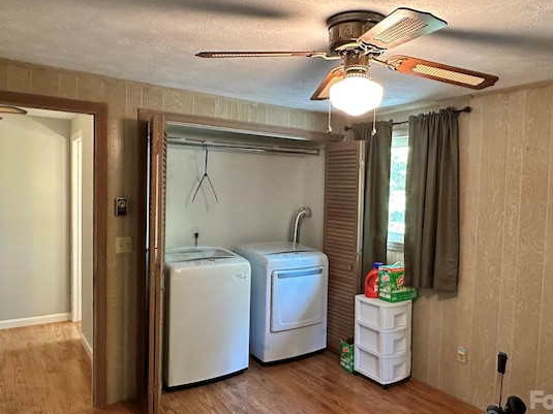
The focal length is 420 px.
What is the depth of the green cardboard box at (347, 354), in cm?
366.0
